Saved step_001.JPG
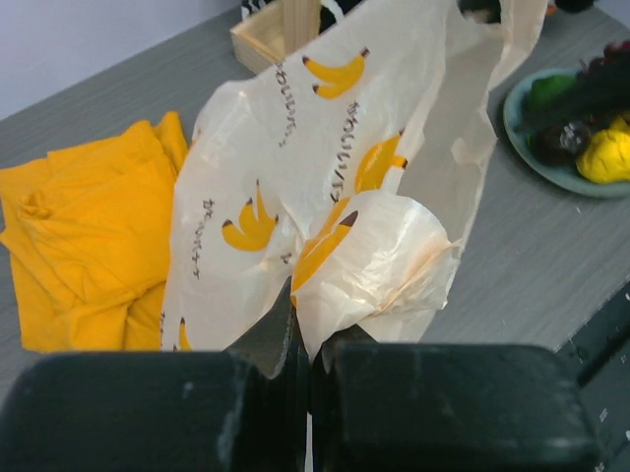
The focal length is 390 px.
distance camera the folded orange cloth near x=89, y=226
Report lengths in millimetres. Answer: Its depth is about 475 mm.
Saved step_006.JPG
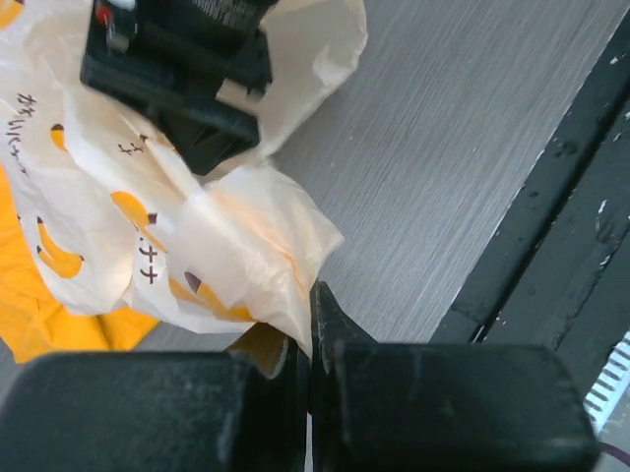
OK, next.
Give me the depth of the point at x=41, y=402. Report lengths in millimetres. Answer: Looks like 31 mm.
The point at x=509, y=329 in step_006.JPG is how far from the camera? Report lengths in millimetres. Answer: Estimated at 368 mm.
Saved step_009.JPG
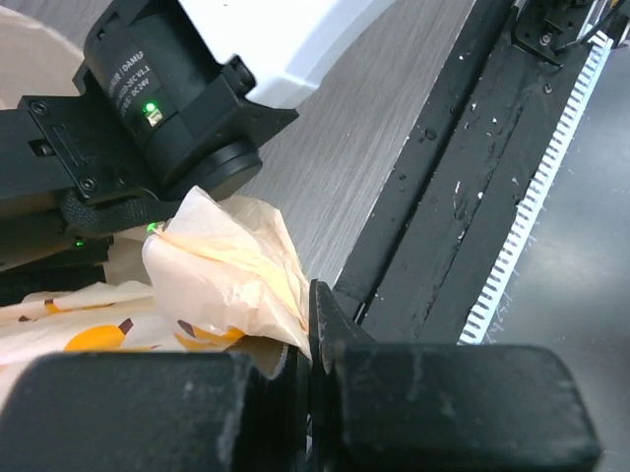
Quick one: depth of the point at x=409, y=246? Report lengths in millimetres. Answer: Roughly 406 mm from the viewpoint.
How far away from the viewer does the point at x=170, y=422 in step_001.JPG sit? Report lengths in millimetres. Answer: I'd estimate 30 mm.
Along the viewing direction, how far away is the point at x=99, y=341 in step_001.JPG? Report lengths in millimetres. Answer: Somewhere near 403 mm.
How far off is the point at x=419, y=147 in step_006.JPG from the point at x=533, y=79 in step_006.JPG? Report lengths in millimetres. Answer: ~131 mm
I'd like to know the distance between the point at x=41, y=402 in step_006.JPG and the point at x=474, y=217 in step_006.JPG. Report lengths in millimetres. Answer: About 395 mm, straight-line.
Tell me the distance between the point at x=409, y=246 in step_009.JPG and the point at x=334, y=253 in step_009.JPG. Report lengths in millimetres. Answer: I'd say 81 mm.
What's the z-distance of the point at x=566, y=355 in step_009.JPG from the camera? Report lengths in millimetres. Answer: Looks like 424 mm.
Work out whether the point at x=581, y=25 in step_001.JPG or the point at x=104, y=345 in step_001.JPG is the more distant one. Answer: The point at x=581, y=25 in step_001.JPG, I'd say.
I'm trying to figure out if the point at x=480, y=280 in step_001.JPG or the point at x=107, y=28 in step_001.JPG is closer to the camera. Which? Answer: Closer: the point at x=480, y=280 in step_001.JPG
